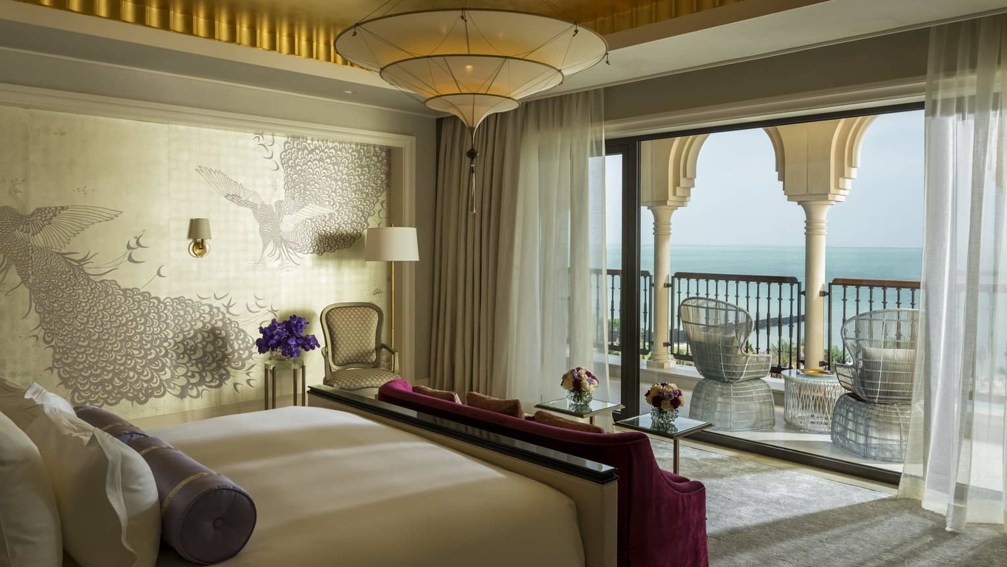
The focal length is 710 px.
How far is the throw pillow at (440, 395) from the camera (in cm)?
327.0
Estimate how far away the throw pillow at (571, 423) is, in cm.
277.7
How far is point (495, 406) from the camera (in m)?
2.963
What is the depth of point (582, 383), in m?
4.203
